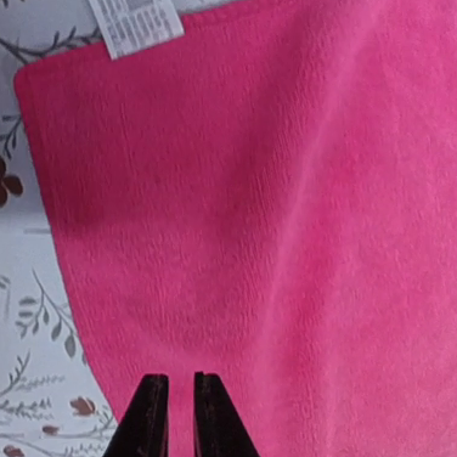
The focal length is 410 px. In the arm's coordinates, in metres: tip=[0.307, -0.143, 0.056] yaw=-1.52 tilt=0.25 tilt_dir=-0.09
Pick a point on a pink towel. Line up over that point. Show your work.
Pink towel: at (309, 197)
Where the gripper would land: (175, 292)
Offset right in the picture ≈ 0.048 m
Offset up in the picture ≈ 0.036 m
Picture right, in the arm's axes = (cos(yaw), sin(yaw)) = (cos(-1.52), sin(-1.52)) = (0.051, -0.999)
Picture up, in the arm's axes = (-sin(yaw), cos(yaw)) = (0.999, 0.051)
Move = offset right · picture right + offset up · picture up = 0.048 · (0.051, -0.999) + 0.036 · (0.999, 0.051) = (0.038, -0.046) m
New position = tip + move = (0.307, -0.143) + (0.038, -0.046) = (0.345, -0.189) m
Length of the move = √(0.038² + (-0.046)²) = 0.060 m
Already lined up (within 0.02 m)? 0.060 ≥ 0.02, so no
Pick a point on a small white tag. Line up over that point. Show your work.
Small white tag: at (130, 3)
Where the gripper would land: (175, 292)
Offset right in the picture ≈ -0.015 m
Offset up in the picture ≈ 0.102 m
Picture right, in the arm's axes = (cos(yaw), sin(yaw)) = (cos(-1.52), sin(-1.52)) = (0.051, -0.999)
Picture up, in the arm's axes = (-sin(yaw), cos(yaw)) = (0.999, 0.051)
Move = offset right · picture right + offset up · picture up = -0.015 · (0.051, -0.999) + 0.102 · (0.999, 0.051) = (0.101, 0.020) m
New position = tip + move = (0.307, -0.143) + (0.101, 0.020) = (0.408, -0.123) m
Length of the move = √(0.101² + 0.020²) = 0.103 m
Already lined up (within 0.02 m)? 0.103 ≥ 0.02, so no
